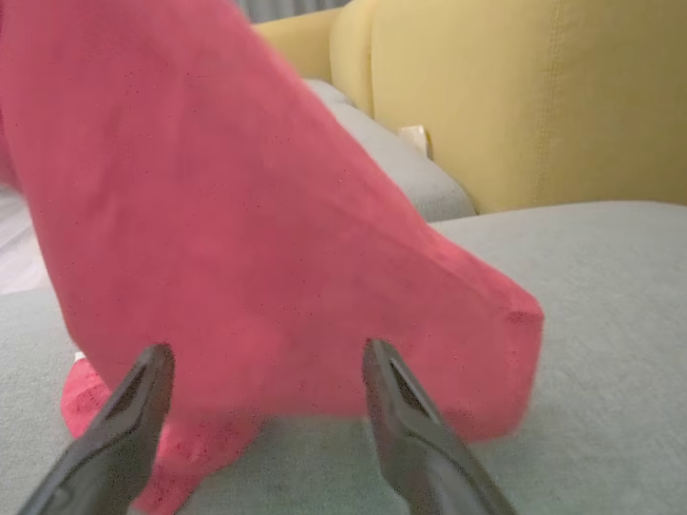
Q1. In terms of depth, which comes first from the camera: the grey upholstered sofa seat at x=650, y=368 or the point at x=430, y=264?
A1. point at x=430, y=264

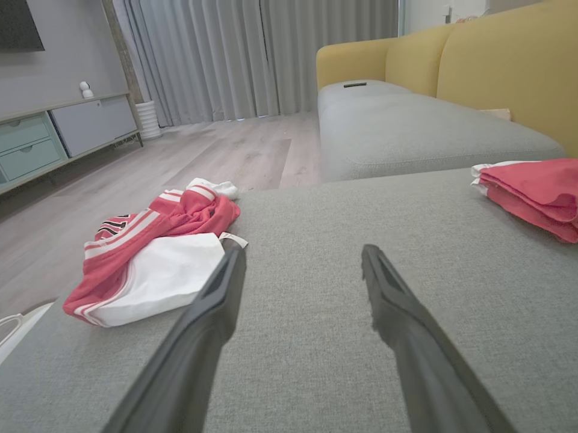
Q2. In terms of depth, which comes first from the camera: the white basket at x=2, y=345 or the point at x=413, y=312?
A2. point at x=413, y=312

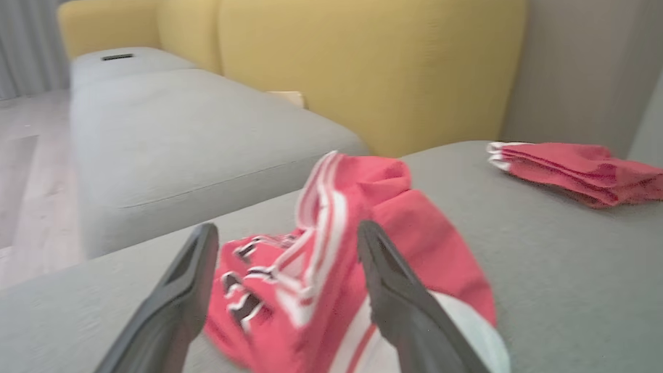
Q3. In terms of depth, which comes first from the camera: the point at x=516, y=308 or the point at x=254, y=6?
A3. point at x=516, y=308

